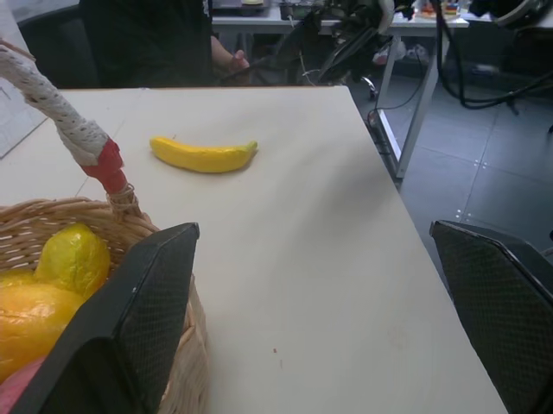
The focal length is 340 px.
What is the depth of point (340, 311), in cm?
29.9
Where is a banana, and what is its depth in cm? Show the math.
Location: (196, 159)
Edges: (154, 152), (251, 158)
Span in the image = √((251 − 154)² + (158 − 152)²) = 97 px
Physical span ≈ 13.9 cm
Distance from the camera = focal length × physical span / span in the image = 340 × 13.9 / 97 = 48.7 cm
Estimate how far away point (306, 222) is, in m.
0.39
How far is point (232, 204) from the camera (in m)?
0.41
